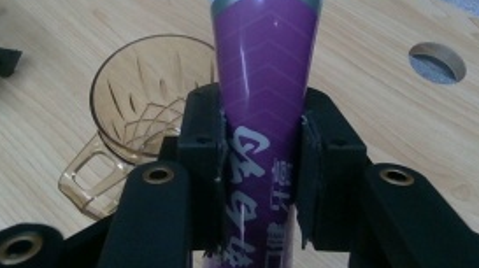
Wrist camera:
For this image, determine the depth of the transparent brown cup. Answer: Around 0.25 metres.
